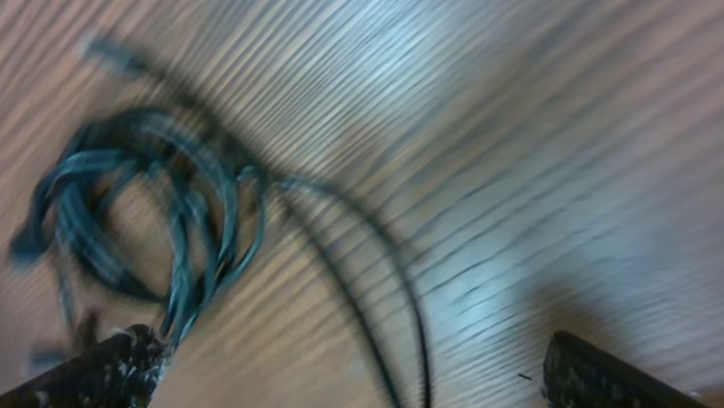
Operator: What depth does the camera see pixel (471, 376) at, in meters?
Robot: 0.209 meters
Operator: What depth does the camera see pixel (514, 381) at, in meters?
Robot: 0.205 meters
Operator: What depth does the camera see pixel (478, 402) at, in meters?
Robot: 0.214 meters
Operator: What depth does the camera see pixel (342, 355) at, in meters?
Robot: 0.222 meters
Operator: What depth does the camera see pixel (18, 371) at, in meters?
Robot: 0.293 meters
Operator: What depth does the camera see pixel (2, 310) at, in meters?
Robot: 0.271 meters
